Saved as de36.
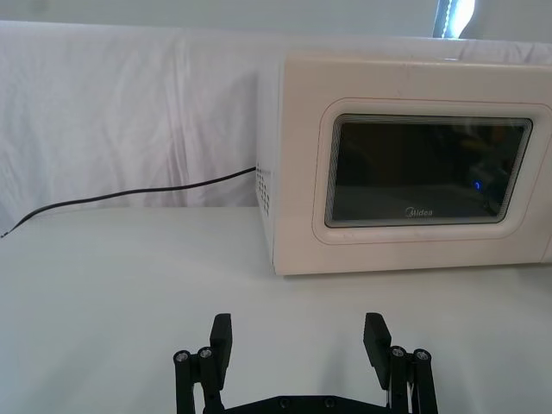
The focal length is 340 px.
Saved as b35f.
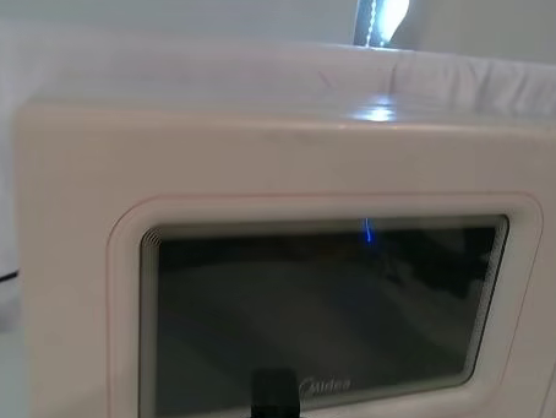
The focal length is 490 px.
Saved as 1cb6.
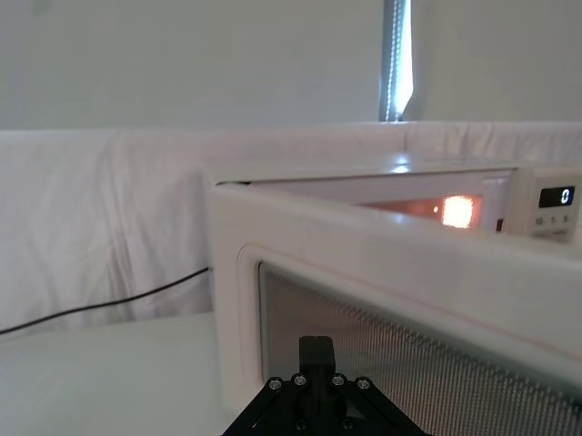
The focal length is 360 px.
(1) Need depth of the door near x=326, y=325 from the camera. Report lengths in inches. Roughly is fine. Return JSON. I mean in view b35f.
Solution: {"result_in": 11}
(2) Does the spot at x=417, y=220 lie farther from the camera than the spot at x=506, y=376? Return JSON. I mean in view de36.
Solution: {"result": true}
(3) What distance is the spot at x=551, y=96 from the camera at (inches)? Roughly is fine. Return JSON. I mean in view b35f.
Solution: {"result_in": 28}
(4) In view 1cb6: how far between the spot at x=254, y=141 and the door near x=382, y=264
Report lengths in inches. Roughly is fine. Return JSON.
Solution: {"result_in": 18}
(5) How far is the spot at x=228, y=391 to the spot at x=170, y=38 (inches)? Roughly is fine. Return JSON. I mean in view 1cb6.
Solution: {"result_in": 28}
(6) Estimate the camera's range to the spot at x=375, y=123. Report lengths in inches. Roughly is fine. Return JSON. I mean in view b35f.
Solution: {"result_in": 10}
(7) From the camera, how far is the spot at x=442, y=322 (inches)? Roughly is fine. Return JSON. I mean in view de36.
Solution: {"result_in": 14}
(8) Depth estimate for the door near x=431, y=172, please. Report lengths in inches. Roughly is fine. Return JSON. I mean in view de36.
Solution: {"result_in": 15}
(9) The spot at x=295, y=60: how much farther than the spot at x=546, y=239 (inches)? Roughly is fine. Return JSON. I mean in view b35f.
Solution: {"result_in": 10}
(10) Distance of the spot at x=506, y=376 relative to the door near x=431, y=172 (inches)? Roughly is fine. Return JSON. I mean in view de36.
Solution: {"result_in": 8}
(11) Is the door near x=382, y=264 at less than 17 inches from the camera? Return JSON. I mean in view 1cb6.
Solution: {"result": true}
